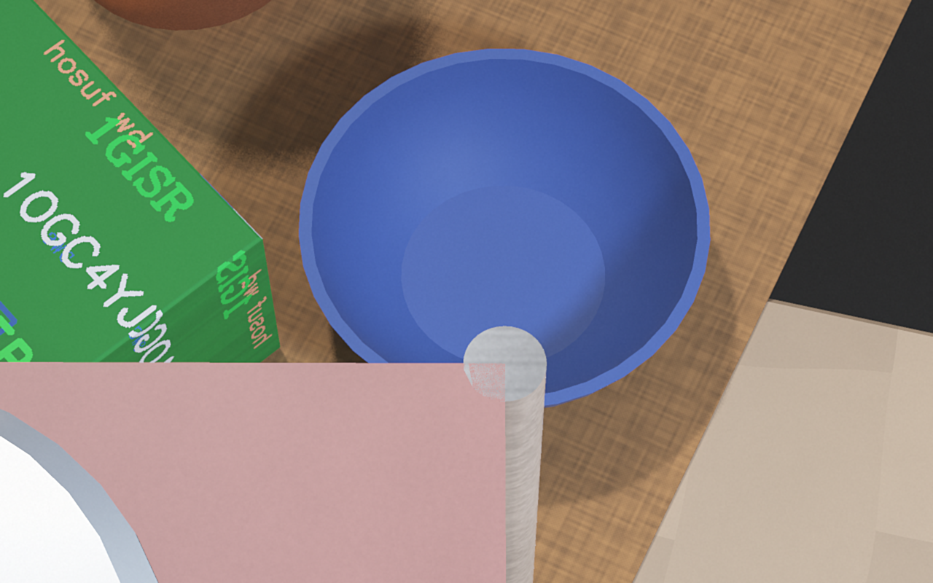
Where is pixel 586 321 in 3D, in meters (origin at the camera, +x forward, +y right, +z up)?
(0.585, 0.029, -0.007)

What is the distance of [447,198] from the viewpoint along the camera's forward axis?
60.0cm

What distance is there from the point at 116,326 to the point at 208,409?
210 millimetres

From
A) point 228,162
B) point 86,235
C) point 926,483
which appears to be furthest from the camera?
point 228,162

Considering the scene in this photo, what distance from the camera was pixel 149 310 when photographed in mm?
527

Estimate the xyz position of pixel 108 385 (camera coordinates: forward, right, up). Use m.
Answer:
(0.321, -0.048, -0.013)

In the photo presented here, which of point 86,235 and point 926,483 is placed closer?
point 86,235

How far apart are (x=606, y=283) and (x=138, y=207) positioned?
4.73 inches

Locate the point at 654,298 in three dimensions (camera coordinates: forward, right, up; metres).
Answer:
(0.574, 0.045, -0.002)

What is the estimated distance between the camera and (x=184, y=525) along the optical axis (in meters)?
0.312

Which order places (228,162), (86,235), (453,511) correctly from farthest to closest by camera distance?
1. (228,162)
2. (86,235)
3. (453,511)

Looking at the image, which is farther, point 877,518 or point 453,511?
point 877,518

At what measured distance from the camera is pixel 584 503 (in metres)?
0.567

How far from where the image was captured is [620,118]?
0.587 metres

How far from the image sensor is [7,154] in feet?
1.789

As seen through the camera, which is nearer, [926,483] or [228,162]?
[926,483]

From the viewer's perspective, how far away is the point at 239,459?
0.316 metres

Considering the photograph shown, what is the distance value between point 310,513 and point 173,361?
0.791 feet

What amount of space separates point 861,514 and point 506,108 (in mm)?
132

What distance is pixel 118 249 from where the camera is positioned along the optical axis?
0.534 meters

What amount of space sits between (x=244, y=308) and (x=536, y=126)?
9.2cm

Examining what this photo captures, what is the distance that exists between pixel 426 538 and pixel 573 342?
273mm

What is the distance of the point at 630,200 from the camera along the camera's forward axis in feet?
1.938
